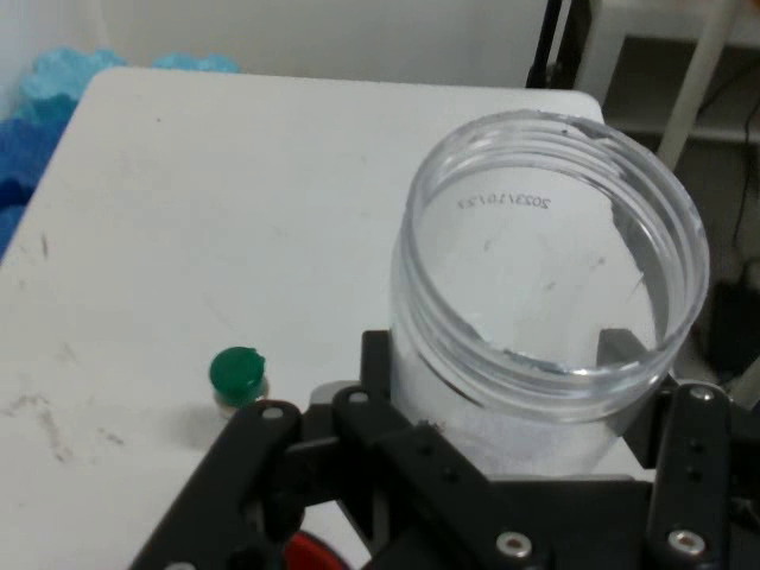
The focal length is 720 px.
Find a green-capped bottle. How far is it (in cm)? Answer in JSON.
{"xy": [238, 378], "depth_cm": 47.9}
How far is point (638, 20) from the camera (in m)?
1.17
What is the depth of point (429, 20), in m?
1.12
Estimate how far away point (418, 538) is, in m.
0.10
